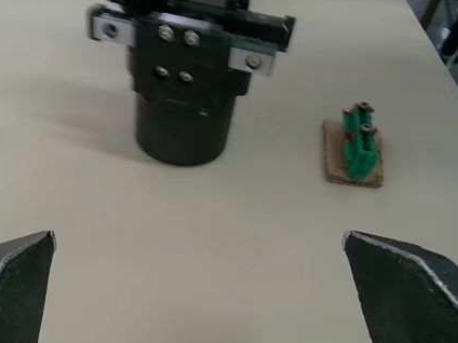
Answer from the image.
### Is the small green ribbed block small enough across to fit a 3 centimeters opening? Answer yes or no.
Yes

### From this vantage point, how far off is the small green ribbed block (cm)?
20.3

